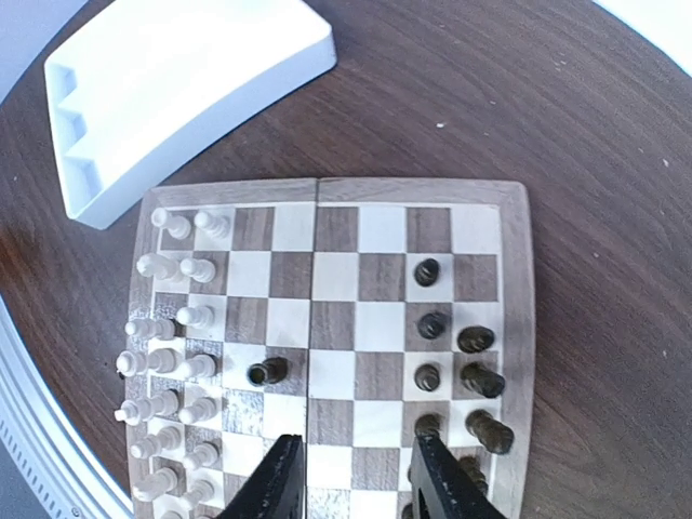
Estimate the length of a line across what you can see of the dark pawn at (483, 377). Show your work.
Actual span ≈ 1.5 cm
Edge pixels: (476, 392), (488, 368)
Span in pixels = sqrt((488 - 476)^2 + (392 - 368)^2) = 27 px
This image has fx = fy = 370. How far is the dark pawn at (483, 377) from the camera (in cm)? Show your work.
Distance from the camera = focal length * actual span / span in pixels = 370 * 1.5 / 27 = 20.6 cm
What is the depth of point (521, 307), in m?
0.215
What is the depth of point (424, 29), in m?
0.294
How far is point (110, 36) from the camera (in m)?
0.338
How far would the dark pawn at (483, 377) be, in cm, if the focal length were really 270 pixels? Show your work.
Distance from the camera = focal length * actual span / span in pixels = 270 * 1.5 / 27 = 15.0 cm
